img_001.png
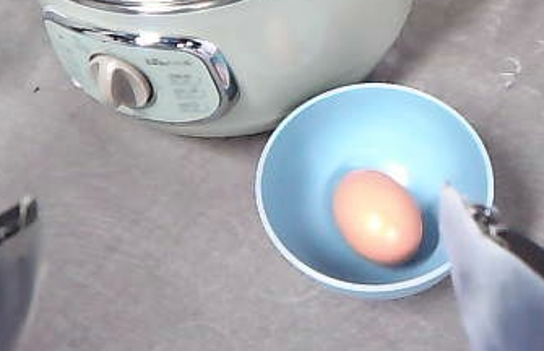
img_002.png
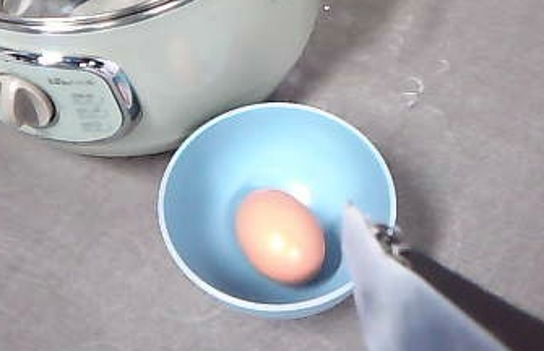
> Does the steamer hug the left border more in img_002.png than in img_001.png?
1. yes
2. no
1
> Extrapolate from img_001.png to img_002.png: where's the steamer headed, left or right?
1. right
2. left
2
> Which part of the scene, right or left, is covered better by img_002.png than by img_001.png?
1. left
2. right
2
